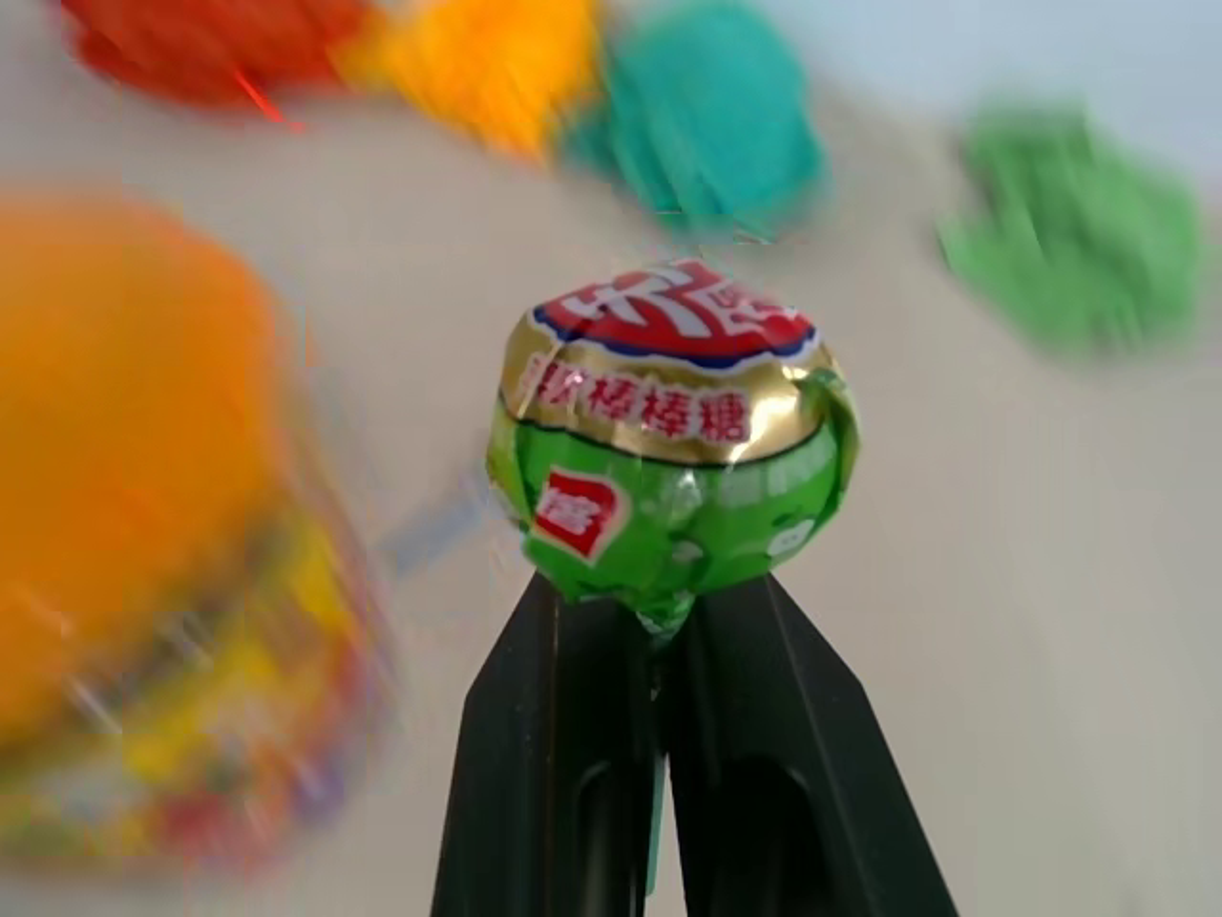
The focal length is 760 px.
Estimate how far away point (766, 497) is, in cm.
6.0
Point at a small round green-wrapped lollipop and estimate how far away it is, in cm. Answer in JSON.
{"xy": [673, 449], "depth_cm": 5.8}
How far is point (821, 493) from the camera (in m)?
0.064
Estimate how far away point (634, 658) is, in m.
0.067
